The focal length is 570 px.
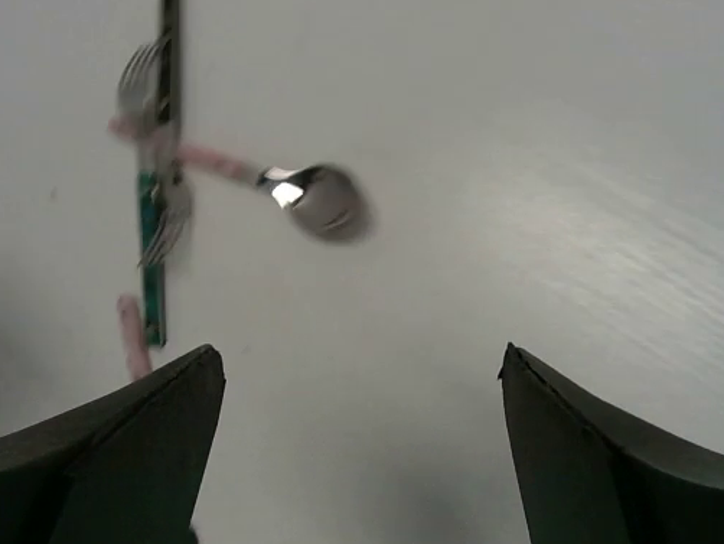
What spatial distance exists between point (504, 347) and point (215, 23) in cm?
28.8

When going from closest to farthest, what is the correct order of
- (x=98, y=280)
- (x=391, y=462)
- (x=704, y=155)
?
(x=704, y=155), (x=391, y=462), (x=98, y=280)

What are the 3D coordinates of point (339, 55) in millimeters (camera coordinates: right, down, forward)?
(-14, -134, 356)

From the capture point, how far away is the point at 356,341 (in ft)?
1.078

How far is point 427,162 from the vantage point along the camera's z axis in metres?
0.327

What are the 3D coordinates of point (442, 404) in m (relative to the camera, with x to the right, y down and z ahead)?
(0.044, 0.073, 0.307)

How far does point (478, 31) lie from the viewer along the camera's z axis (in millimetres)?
326

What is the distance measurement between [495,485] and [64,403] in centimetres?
30.1

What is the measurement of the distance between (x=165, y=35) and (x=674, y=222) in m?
0.342

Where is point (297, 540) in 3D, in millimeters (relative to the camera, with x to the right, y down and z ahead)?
(-38, 158, 326)

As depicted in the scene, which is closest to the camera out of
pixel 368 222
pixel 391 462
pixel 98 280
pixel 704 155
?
pixel 704 155

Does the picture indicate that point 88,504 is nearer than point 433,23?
Yes

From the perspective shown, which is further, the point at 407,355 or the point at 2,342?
the point at 2,342

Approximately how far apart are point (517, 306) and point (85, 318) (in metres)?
0.295

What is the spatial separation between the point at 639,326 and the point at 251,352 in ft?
0.730

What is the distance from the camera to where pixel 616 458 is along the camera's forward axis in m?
0.077

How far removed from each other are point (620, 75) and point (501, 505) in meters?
0.236

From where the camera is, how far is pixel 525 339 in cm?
29.6

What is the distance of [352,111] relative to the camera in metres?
0.348

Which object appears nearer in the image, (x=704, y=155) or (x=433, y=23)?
(x=704, y=155)

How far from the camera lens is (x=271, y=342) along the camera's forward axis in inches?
13.69

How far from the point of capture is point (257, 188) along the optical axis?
36.4 cm

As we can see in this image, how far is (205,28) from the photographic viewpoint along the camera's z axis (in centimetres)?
39.5
